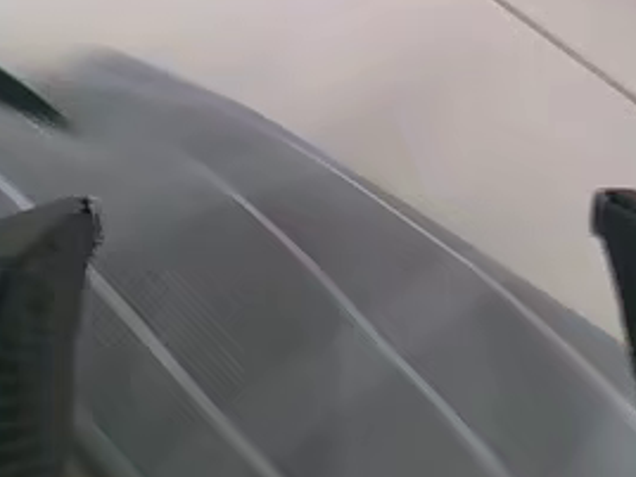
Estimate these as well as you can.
### Give me the depth of pixel <10, 183>.
178 millimetres

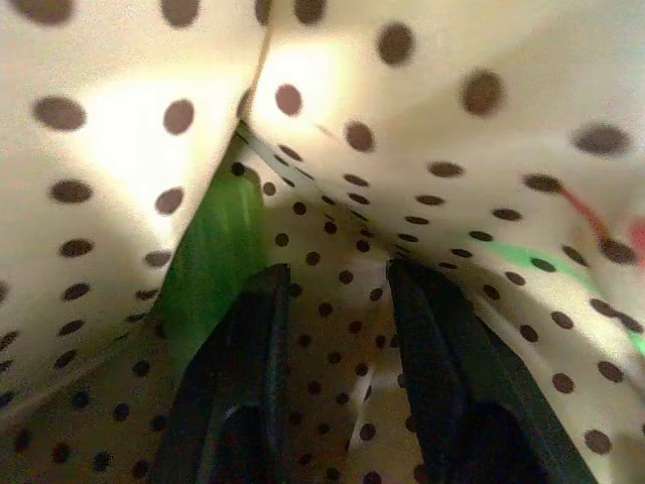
### Give me the depth of pixel <239, 334>.
69 millimetres

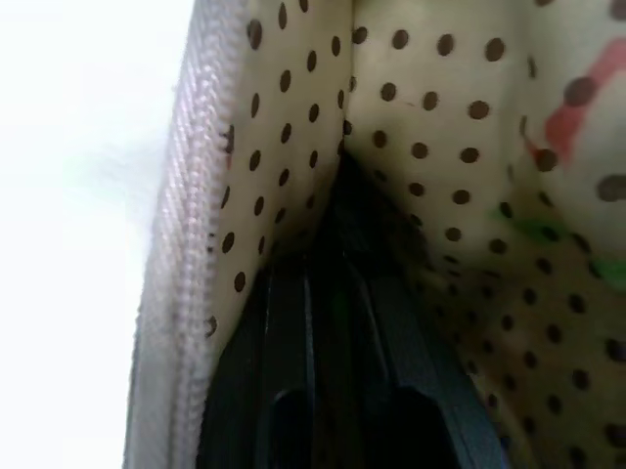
### Give me the depth of pixel <467, 312>.
84 millimetres

